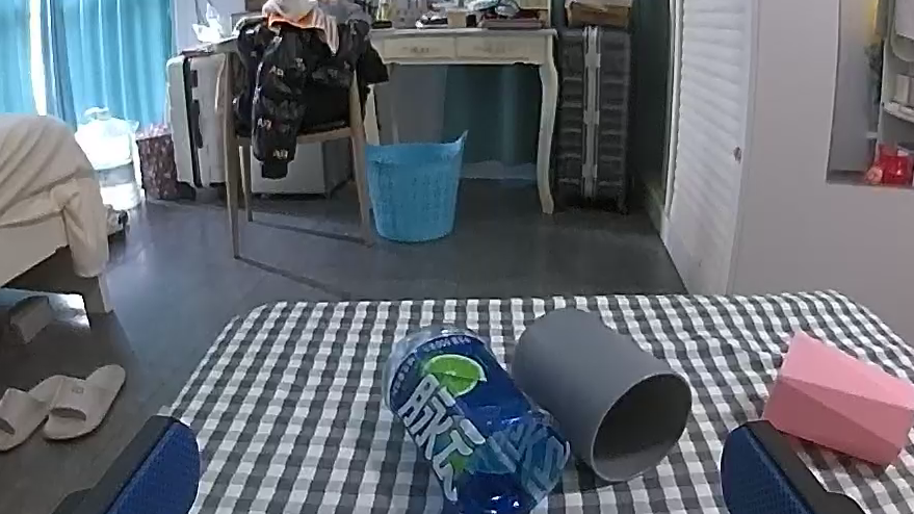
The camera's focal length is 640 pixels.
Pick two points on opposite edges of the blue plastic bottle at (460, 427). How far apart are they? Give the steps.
Actual span ≈ 5.8 cm
Opposite edges: (422, 451), (520, 390)
Span in the image = √((520 - 422)² + (451 - 390)²) = 115 px
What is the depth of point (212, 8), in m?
2.854
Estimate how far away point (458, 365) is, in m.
0.341
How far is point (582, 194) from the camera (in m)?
2.488
